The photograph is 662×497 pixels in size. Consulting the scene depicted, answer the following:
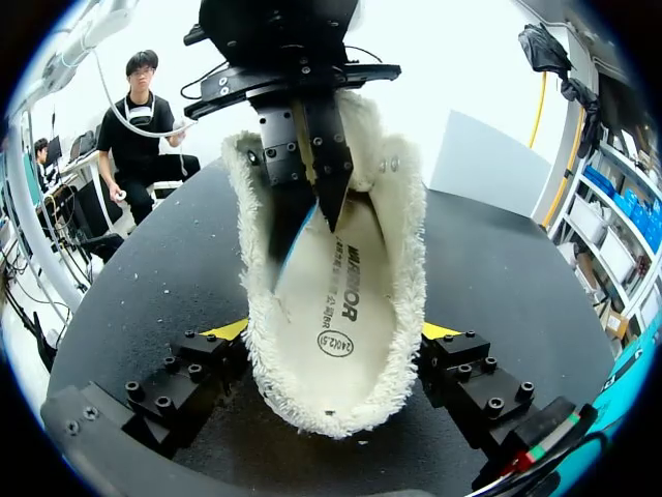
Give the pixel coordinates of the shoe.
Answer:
[392,268]

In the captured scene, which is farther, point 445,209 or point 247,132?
point 445,209

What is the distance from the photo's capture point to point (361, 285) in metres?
0.103

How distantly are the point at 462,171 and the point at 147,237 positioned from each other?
17.49 inches

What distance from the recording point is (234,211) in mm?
213

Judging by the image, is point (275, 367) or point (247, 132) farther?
point (247, 132)

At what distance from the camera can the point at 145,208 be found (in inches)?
35.91

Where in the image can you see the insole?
(340, 301)

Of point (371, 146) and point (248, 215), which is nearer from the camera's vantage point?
point (248, 215)

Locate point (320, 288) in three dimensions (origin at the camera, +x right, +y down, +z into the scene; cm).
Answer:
(-0.5, 2.0, 10.0)

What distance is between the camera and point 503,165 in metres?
0.277

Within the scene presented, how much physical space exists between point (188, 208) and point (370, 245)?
0.213 meters

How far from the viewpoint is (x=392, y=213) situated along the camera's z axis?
0.352ft

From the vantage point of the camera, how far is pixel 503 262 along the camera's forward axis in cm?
19.8

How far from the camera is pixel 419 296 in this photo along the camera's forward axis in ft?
0.271

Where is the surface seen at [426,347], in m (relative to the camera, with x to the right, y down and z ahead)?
(0.037, 0.040, 0.074)

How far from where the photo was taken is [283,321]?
0.277 ft

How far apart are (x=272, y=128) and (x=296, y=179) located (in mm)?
34

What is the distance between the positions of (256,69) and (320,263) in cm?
11.4
